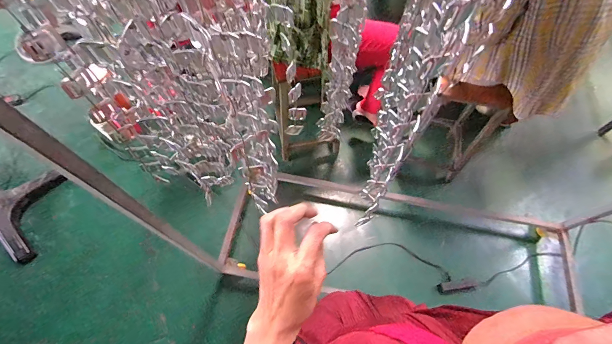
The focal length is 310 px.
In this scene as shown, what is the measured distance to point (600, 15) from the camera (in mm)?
778

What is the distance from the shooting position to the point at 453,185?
1571 millimetres

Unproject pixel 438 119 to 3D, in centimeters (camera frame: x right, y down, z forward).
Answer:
(66.3, -26.2, 156.1)

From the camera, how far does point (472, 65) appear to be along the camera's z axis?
1.05 meters

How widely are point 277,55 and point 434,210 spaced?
1.03m

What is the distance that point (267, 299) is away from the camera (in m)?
0.33

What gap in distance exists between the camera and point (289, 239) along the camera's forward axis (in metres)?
0.31

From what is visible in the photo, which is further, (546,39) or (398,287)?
(398,287)

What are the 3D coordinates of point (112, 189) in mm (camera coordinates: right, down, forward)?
(-351, 32, 568)

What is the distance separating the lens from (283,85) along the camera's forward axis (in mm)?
1127

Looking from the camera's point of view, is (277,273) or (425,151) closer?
(277,273)

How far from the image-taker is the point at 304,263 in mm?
298

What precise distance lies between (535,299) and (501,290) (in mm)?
170

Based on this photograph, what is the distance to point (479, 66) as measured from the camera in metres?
1.04

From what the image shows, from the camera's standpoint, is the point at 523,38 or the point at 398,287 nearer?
the point at 523,38

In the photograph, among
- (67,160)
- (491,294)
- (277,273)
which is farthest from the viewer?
(491,294)

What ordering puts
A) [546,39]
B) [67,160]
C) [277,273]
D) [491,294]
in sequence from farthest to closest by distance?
[491,294] > [546,39] > [67,160] > [277,273]

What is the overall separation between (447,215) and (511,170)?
1.429ft

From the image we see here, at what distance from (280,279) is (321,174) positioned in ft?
4.57

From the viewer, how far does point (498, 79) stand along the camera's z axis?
1035 mm

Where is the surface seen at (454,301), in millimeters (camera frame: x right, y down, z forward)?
(663, 578, 1395)

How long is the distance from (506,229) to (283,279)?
62.60 inches

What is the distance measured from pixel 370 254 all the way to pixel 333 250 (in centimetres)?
17.7
